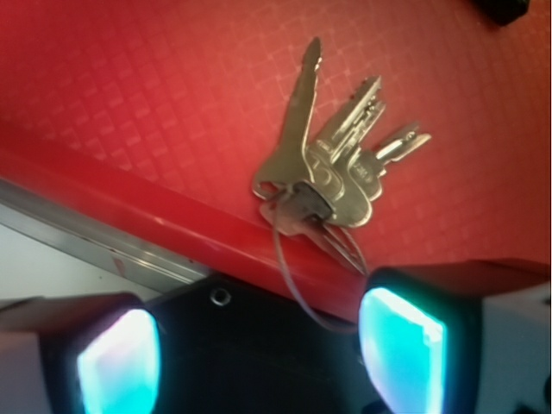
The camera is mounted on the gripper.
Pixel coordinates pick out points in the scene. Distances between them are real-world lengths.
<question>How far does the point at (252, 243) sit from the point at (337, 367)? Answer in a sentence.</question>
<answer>Between the point at (337, 367) and the point at (252, 243), the distance is 5.8 centimetres.</answer>
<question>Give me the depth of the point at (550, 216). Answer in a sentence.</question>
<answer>The image puts the point at (550, 216) at a depth of 11.5 centimetres.</answer>
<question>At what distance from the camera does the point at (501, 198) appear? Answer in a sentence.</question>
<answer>From the lens, the point at (501, 198) is about 11.3 centimetres away.</answer>
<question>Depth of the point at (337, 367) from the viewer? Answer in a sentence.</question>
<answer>The range from the camera to the point at (337, 367) is 10.7 centimetres.</answer>
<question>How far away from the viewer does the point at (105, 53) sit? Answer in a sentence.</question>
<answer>The point at (105, 53) lies at roughly 10.4 centimetres from the camera.</answer>
